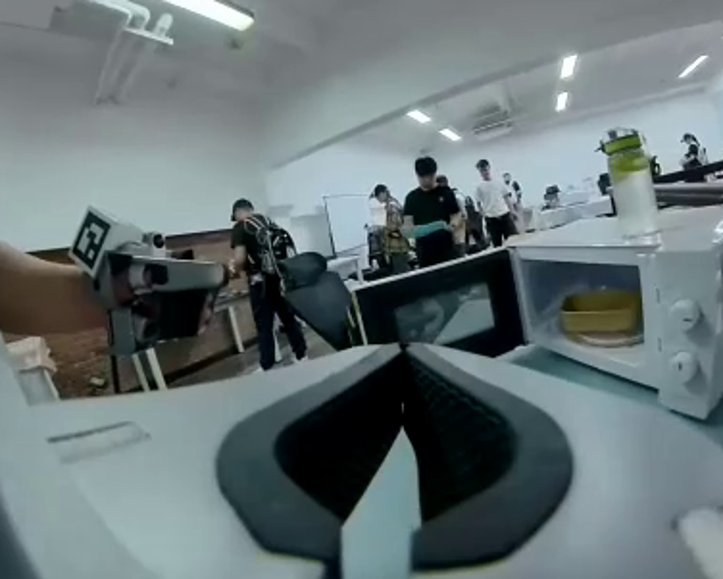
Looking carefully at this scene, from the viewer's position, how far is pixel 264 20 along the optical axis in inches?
75.32

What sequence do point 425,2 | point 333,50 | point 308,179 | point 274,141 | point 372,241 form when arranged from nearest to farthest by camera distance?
1. point 425,2
2. point 333,50
3. point 274,141
4. point 308,179
5. point 372,241

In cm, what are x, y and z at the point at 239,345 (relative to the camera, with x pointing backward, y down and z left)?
(-348.6, 68.7, 142.7)

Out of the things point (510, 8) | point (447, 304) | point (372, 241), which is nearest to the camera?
point (447, 304)

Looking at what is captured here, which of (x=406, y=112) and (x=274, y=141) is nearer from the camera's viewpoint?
(x=406, y=112)

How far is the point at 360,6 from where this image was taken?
2.029 meters

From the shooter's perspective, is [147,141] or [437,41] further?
[147,141]

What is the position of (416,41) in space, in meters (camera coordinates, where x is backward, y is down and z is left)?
(-1.925, -2.162, -0.425)

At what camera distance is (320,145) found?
2.945 meters

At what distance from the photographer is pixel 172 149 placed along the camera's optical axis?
2.618 meters

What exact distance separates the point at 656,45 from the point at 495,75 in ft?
12.645

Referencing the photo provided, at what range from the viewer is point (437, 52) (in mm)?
1882

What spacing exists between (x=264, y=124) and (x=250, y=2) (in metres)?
1.552

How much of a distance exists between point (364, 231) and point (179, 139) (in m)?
3.030

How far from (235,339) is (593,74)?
21.094 ft

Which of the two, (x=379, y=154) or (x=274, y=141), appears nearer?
(x=274, y=141)

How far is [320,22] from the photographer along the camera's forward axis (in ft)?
7.337

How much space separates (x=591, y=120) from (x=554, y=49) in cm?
308.5

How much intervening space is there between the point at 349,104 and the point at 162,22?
5.932ft

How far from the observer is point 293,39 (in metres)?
2.227

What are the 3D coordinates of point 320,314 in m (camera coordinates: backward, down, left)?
(-1.414, 0.119, 0.194)

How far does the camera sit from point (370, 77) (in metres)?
2.297

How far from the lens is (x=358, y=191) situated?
4.733m
